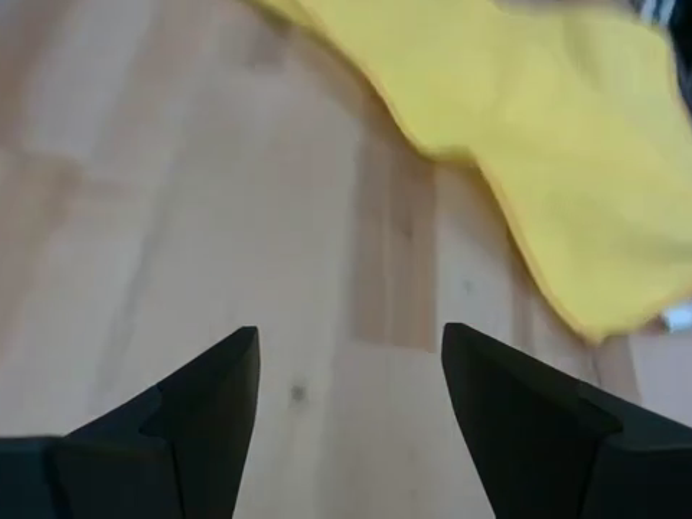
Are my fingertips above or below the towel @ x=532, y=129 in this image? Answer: Below
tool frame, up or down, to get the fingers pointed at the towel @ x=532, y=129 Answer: Up
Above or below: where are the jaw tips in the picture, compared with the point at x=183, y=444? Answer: Above
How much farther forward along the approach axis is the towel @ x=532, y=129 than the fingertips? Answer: 0.176 meters
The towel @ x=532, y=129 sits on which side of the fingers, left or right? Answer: Right
